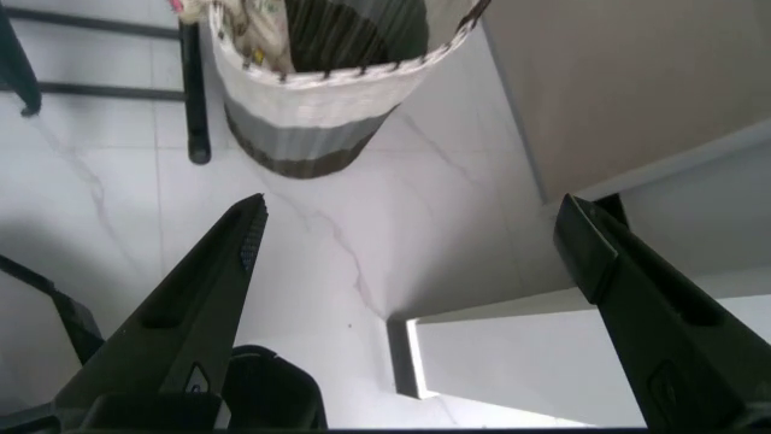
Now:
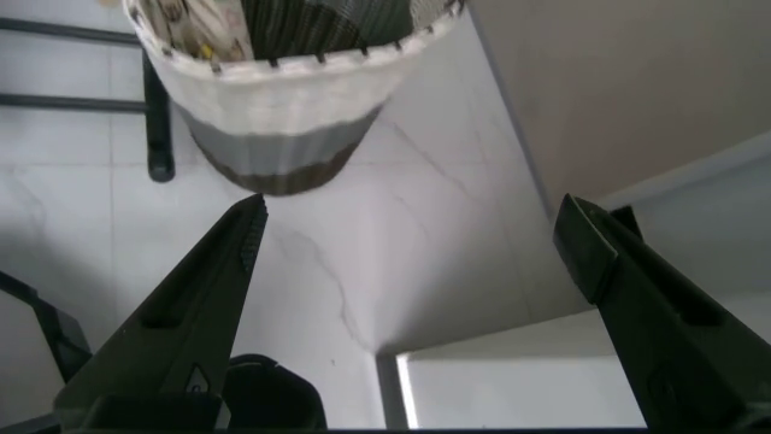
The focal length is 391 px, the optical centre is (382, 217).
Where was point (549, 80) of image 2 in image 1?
[549, 75]
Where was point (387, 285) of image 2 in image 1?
[397, 260]
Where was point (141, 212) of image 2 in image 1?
[184, 191]
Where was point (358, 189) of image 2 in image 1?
[372, 174]
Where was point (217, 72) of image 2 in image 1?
[282, 81]
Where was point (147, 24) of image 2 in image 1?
[229, 42]
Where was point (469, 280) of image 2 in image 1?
[469, 257]
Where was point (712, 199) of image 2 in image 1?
[690, 189]
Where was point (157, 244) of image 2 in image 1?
[198, 219]
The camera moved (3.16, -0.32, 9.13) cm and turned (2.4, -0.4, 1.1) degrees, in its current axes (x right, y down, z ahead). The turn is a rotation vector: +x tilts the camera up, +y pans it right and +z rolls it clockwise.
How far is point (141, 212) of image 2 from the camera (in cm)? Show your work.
Same point in image 1: (184, 191)
Lens distortion: small
Without the rotation = (184, 191) rotated by (-2.4, 0.4, -1.1) degrees = (187, 211)
Shift in x = 187 - 141 = 46 px
Pixels from centre = 187 - 382 = -195 px
Depth = (focal length * move right - pixels from centre * move ahead) / shift = (391 * 3.16 - (-195) * 9.13) / 46 = (1235.56 - (-1780.35)) / 46 = 3015.91 / 46 = 65.6 cm
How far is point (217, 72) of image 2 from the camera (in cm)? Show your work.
Same point in image 1: (282, 81)
Lens distortion: small
Without the rotation = (282, 81) rotated by (-2.4, 0.4, -1.1) degrees = (284, 101)
Shift in x = 284 - 217 = 67 px
Pixels from centre = 284 - 382 = -98 px
Depth = (focal length * move right - pixels from centre * move ahead) / shift = (391 * 3.16 - (-98) * 9.13) / 67 = (1235.56 - (-894.74)) / 67 = 2130.3 / 67 = 31.8 cm
